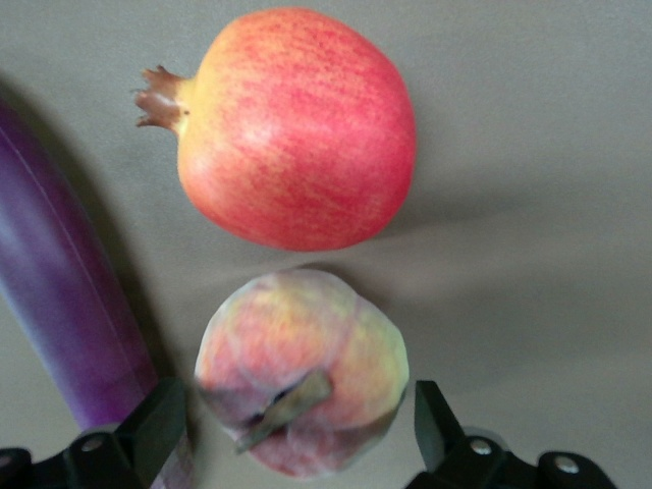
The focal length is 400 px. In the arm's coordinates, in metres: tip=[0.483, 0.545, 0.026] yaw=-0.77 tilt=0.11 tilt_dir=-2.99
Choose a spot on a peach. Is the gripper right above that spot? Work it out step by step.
Peach: at (302, 386)
Where the gripper would land: (302, 389)
Offset right in the picture ~ 0.004 m
Offset up in the picture ~ 0.019 m
Picture right, in the arm's axes = (cos(yaw), sin(yaw)) = (cos(-0.77), sin(-0.77)) = (0.718, -0.696)
Picture up, in the arm's axes = (-sin(yaw), cos(yaw)) = (0.696, 0.718)
Move = offset right * picture right + offset up * picture up = 0.004 * (0.718, -0.696) + 0.019 * (0.696, 0.718) = (0.016, 0.011) m
Goal = tip + move = (0.483, 0.545) + (0.016, 0.011) = (0.499, 0.556) m
Length of the move = sqrt(0.016**2 + 0.011**2) = 0.019 m
Lined up (within 0.02 m)? 0.019 < 0.02, so yes
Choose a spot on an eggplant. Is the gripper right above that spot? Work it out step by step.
Eggplant: at (61, 295)
Where the gripper would land: (302, 389)
Offset right in the picture ~ -0.096 m
Offset up in the picture ~ 0.041 m
Picture right, in the arm's axes = (cos(yaw), sin(yaw)) = (cos(-0.77), sin(-0.77)) = (0.718, -0.696)
Picture up, in the arm's axes = (-sin(yaw), cos(yaw)) = (0.696, 0.718)
Move = offset right * picture right + offset up * picture up = -0.096 * (0.718, -0.696) + 0.041 * (0.696, 0.718) = (-0.040, 0.096) m
Goal = tip + move = (0.483, 0.545) + (-0.040, 0.096) = (0.443, 0.641) m
Length of the move = sqrt((-0.040)**2 + 0.096**2) = 0.104 m
Lined up (within 0.02 m)? 0.104 >= 0.02, so no
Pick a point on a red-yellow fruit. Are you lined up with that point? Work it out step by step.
Red-yellow fruit: at (295, 128)
Where the gripper would land: (302, 389)
Offset right in the picture ~ 0.006 m
Offset up in the picture ~ 0.100 m
Picture right, in the arm's axes = (cos(yaw), sin(yaw)) = (cos(-0.77), sin(-0.77)) = (0.718, -0.696)
Picture up, in the arm's axes = (-sin(yaw), cos(yaw)) = (0.696, 0.718)
Move = offset right * picture right + offset up * picture up = 0.006 * (0.718, -0.696) + 0.100 * (0.696, 0.718) = (0.074, 0.068) m
Goal = tip + move = (0.483, 0.545) + (0.074, 0.068) = (0.557, 0.613) m
Length of the move = sqrt(0.074**2 + 0.068**2) = 0.100 m
Lined up (within 0.02 m)? 0.100 >= 0.02, so no
